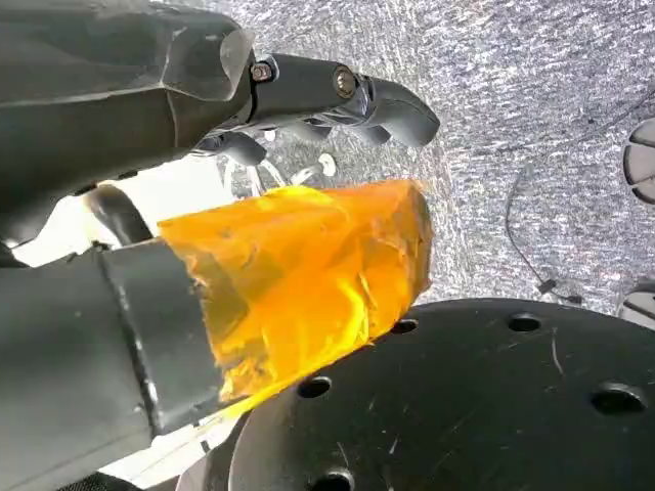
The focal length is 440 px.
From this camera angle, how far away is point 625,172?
1.456ft

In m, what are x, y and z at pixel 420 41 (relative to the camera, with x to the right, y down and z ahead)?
(0.117, -0.258, 0.555)

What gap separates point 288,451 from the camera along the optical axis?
8.8 centimetres

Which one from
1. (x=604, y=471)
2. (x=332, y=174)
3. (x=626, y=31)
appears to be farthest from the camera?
(x=332, y=174)

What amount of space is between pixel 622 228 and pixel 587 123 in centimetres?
11.8

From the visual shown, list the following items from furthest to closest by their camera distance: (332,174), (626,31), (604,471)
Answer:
(332,174), (626,31), (604,471)

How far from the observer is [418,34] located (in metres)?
0.55

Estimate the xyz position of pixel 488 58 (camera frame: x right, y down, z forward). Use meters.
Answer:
(0.184, -0.214, 0.503)

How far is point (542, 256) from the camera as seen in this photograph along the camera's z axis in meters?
0.55

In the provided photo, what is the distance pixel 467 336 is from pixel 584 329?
0.084 feet

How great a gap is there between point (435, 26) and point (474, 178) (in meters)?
0.19

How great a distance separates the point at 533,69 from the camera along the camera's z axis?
47.3 cm

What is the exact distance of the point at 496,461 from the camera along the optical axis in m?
0.07

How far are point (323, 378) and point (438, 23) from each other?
534mm

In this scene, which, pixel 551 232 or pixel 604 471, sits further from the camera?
pixel 551 232

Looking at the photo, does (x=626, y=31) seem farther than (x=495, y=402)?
Yes

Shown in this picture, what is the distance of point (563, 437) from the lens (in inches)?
2.91

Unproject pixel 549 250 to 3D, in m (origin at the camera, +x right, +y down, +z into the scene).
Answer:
(0.269, 0.006, 0.536)

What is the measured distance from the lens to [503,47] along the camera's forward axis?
487mm

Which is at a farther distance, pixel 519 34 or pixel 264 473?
pixel 519 34

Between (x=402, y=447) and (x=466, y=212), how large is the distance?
0.55 meters

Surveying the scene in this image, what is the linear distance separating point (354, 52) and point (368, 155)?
5.93 inches

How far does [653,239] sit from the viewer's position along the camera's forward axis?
451 millimetres
